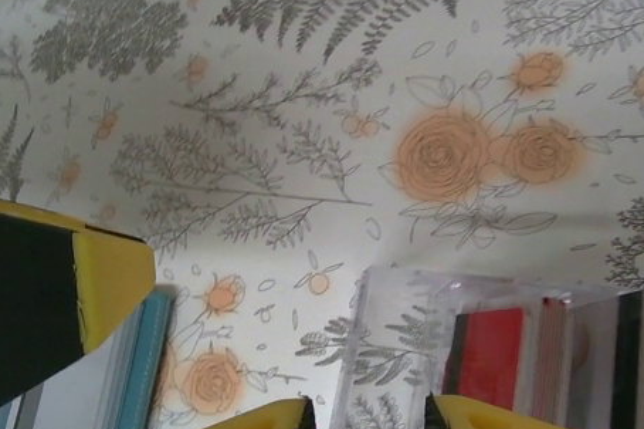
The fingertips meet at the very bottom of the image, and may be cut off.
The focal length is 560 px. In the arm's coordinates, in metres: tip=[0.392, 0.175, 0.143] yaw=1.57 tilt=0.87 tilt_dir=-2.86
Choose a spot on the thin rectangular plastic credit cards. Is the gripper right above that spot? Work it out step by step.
Thin rectangular plastic credit cards: at (491, 354)
Where the gripper would land: (477, 428)
Error right in the picture ≈ 0.013 m
Error up in the picture ≈ 0.019 m
Picture right, in the arm's axes = (cos(yaw), sin(yaw)) = (cos(1.57), sin(1.57)) = (0.001, 1.000)
Picture up, in the arm's axes = (-sin(yaw), cos(yaw)) = (-1.000, 0.001)
Move = error right × picture right + error up × picture up = 0.013 × (0.001, 1.000) + 0.019 × (-1.000, 0.001) = (-0.019, 0.013) m
Goal = tip + move = (0.392, 0.175) + (-0.019, 0.013) = (0.373, 0.188) m
Distance to move = √((-0.019)² + 0.013²) = 0.023 m
Lined up (within 0.02 m)? 0.023 ≥ 0.02, so no
